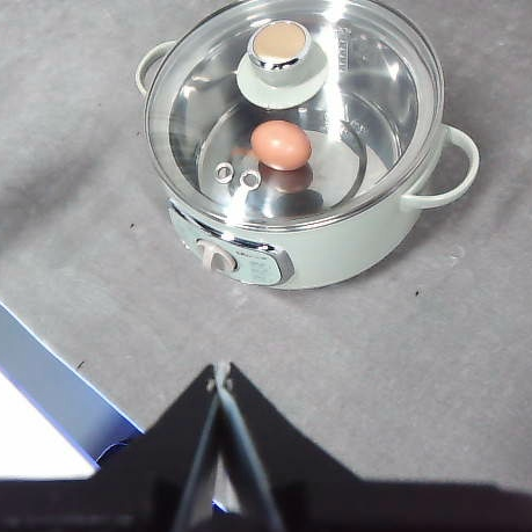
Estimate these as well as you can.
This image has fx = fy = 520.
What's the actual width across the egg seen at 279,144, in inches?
Approx. 2.0 inches

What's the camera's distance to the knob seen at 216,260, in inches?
Approx. 17.2 inches

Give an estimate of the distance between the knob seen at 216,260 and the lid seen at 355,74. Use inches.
Approx. 8.5 inches

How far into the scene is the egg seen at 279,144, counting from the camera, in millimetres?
Approx. 462 millimetres

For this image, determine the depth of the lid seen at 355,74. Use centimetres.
Approx. 47.6 centimetres

